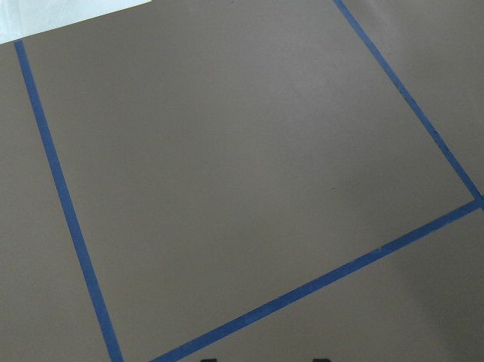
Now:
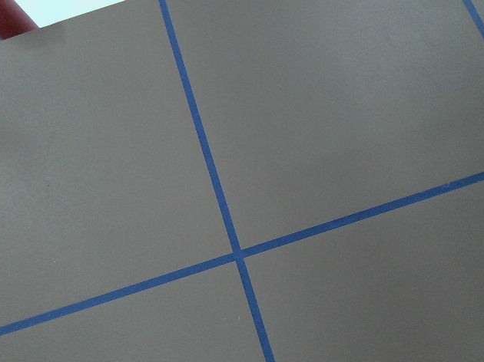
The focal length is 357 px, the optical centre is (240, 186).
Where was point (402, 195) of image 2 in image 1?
[329, 268]
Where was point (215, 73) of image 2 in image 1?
[89, 134]
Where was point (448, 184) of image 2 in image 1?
[379, 249]
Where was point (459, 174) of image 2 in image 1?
[389, 235]
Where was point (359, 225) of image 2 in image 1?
[281, 315]
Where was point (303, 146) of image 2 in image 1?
[204, 218]
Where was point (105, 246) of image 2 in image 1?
out of view
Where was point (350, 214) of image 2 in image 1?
[269, 301]
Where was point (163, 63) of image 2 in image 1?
[20, 125]
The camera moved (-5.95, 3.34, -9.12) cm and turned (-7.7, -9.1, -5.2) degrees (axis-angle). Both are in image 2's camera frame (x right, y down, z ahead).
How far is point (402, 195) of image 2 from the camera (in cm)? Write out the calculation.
In image 1: (329, 268)
Lens distortion: small
With the camera's turn undone = (329, 268) rotated by (7.7, 9.1, 5.2) degrees = (383, 232)
Shift in y = 232 − 195 = 37 px
Pixels from centre = 232 − 186 = 46 px
Depth = (focal length × move down − pixels from centre × move ahead) ÷ shift = (357 × 3.34 − 46 × (-9.12)) ÷ 37 = (1192.38 − (-419.52)) ÷ 37 = 1611.9 ÷ 37 = 43.6 cm
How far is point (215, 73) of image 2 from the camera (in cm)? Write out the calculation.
In image 1: (89, 134)
Lens distortion: small
With the camera's turn undone = (89, 134) rotated by (7.7, 9.1, 5.2) degrees = (156, 77)
Shift in x = 156 − 215 = -59 px
Pixels from centre = 156 − 240 = -84 px
Depth = (focal length × move right − pixels from centre × move ahead) ÷ shift = (357 × (-5.95) − (-84) × (-9.12)) ÷ (-59) = (-2124.15 − 766.08) ÷ (-59) = -2890.23 ÷ (-59) = 49.0 cm
